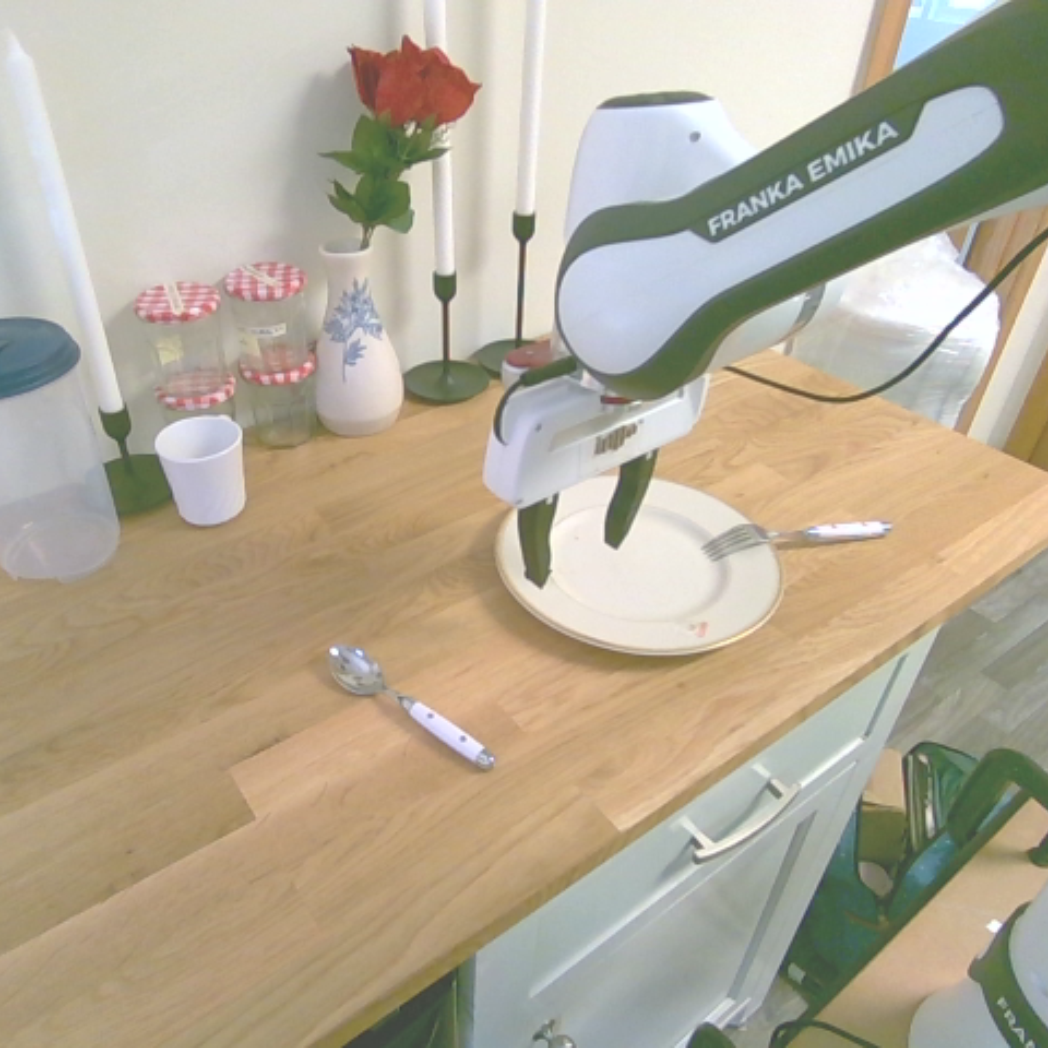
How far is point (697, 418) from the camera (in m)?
0.670
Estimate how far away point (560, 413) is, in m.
0.564
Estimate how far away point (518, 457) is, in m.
0.562
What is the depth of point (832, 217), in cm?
34.6
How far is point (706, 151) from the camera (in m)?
0.475
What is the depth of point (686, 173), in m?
0.485
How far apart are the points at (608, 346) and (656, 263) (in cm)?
4.7
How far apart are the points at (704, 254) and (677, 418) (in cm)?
28.2
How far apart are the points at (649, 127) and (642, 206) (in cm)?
10.2
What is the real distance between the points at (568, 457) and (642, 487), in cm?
12.1
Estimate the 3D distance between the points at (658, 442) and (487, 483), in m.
0.152
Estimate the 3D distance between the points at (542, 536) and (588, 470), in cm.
5.9
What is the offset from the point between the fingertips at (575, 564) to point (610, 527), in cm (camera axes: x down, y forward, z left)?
-3.0, 1.1, -3.1
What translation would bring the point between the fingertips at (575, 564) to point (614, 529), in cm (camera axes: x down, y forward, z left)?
-2.9, 0.8, -3.4
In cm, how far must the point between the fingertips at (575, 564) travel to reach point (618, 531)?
4.6
